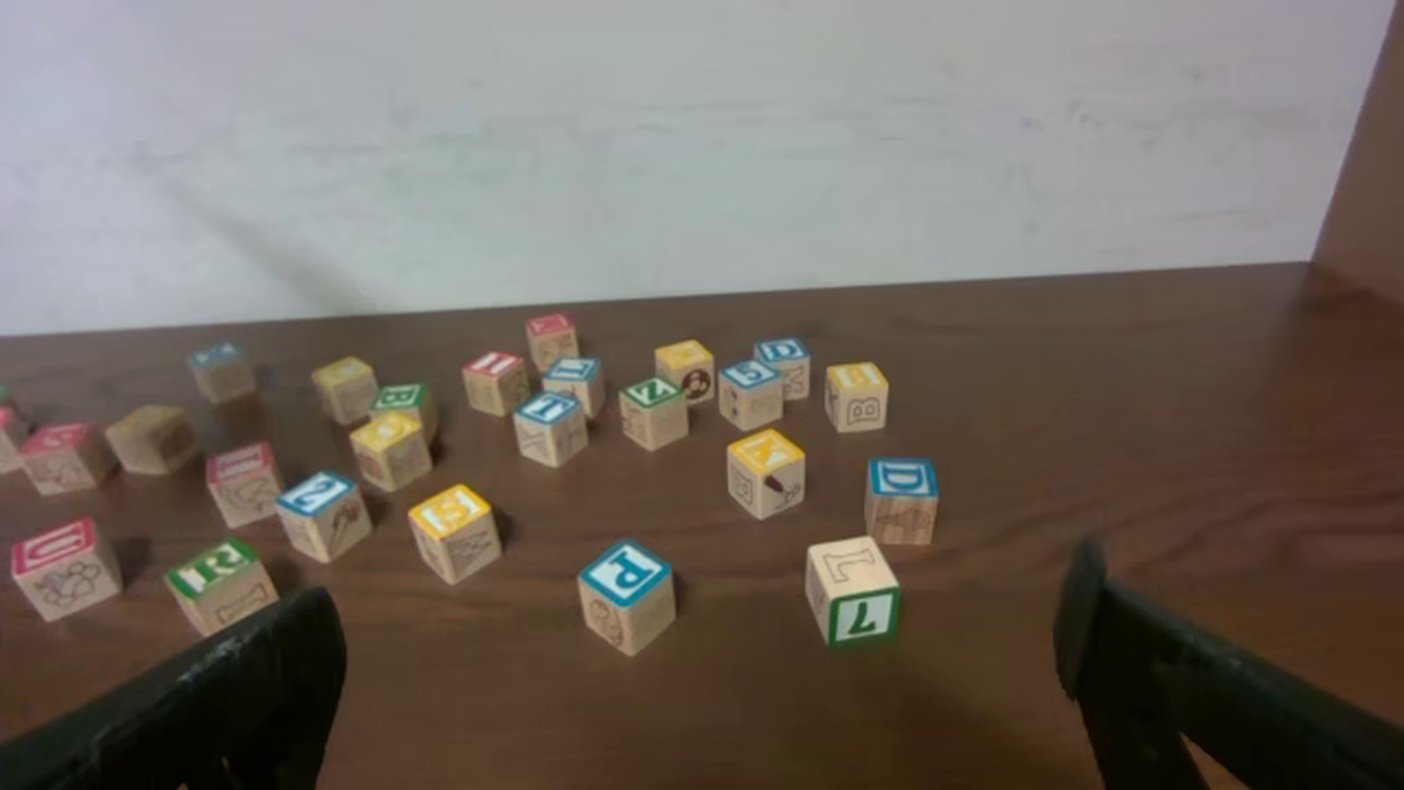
Across the image, toward the block at [626, 580], which way does the cube at [850, 582] need to go? Left or right?
=> Left.
if the fingers only open to 3 inches, is the block at [626, 580] too wide for them?
=> No.
